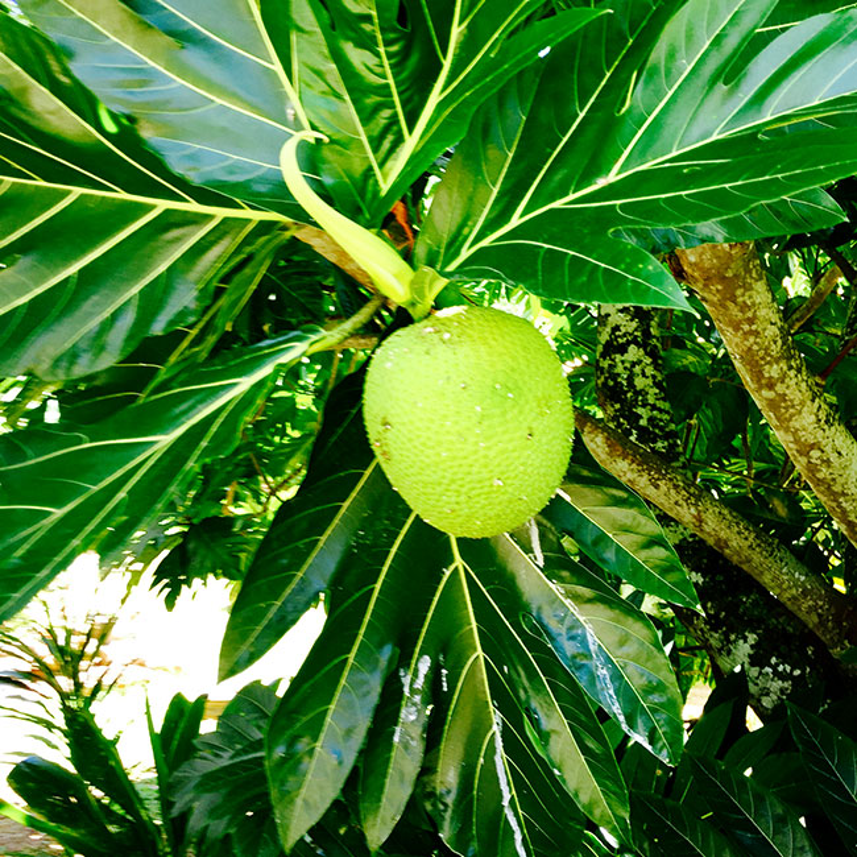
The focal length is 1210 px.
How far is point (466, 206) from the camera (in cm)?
81.3
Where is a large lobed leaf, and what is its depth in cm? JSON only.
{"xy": [460, 688], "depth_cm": 101.9}
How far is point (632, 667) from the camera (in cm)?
101.1
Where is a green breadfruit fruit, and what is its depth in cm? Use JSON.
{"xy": [471, 418], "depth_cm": 77.6}
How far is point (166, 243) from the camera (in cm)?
87.6
